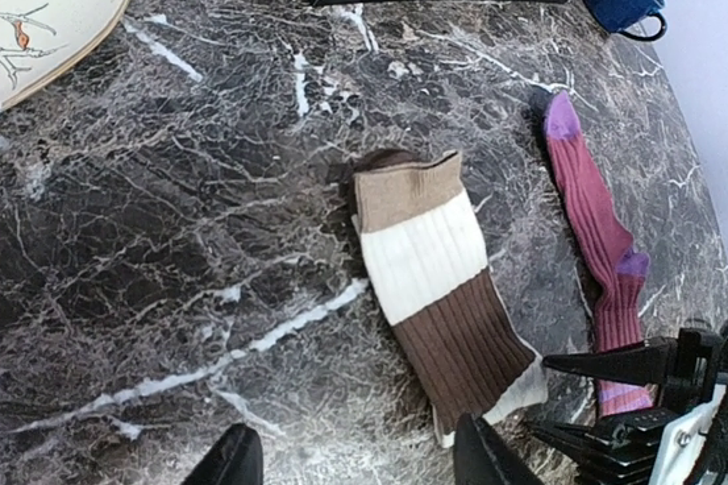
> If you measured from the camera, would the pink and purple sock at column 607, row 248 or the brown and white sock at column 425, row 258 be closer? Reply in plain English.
the brown and white sock
